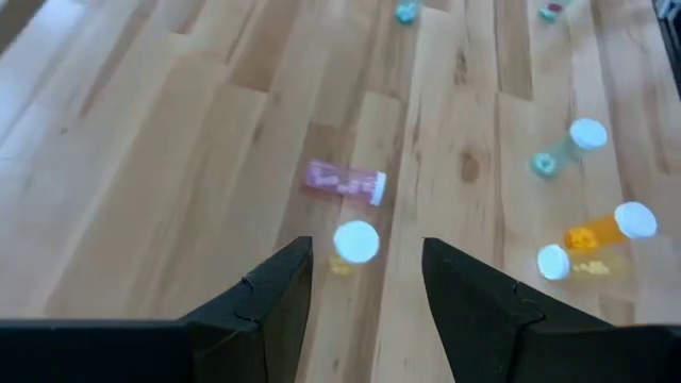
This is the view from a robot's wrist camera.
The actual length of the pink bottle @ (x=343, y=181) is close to 68 mm.
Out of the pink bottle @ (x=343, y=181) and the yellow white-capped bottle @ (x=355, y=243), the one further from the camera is the pink bottle.
